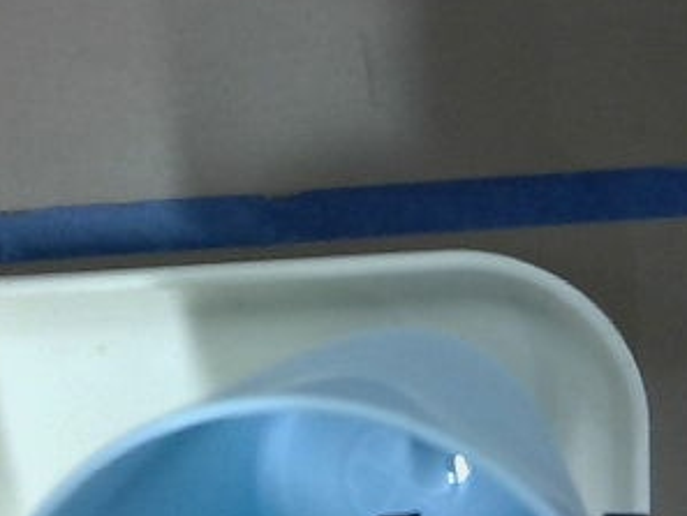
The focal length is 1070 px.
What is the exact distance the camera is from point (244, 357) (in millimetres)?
206

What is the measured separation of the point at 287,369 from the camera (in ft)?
0.652

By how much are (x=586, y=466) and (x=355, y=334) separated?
0.168 ft

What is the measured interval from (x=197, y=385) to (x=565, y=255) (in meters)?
0.074

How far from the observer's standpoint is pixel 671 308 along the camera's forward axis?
202mm

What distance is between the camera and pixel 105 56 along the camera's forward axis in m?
0.196

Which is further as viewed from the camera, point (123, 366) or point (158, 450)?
point (123, 366)

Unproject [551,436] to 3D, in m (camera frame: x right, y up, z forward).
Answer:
(0.039, -0.033, 0.201)

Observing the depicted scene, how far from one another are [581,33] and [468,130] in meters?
0.027

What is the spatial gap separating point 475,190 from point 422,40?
0.029 meters

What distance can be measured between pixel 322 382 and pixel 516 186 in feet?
0.166

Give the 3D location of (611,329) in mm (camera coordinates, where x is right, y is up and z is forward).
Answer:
(49, -13, 194)

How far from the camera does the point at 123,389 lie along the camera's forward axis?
209 mm

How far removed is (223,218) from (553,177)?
0.204 ft

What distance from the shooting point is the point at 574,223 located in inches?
7.81

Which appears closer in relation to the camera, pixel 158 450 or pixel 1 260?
pixel 158 450

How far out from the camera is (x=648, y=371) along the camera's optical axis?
20.5 centimetres

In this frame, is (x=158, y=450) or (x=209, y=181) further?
(x=209, y=181)

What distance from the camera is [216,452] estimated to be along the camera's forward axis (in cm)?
19.2

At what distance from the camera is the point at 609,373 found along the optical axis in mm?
198

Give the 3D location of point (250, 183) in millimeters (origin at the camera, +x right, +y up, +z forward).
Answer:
(-17, 14, 200)
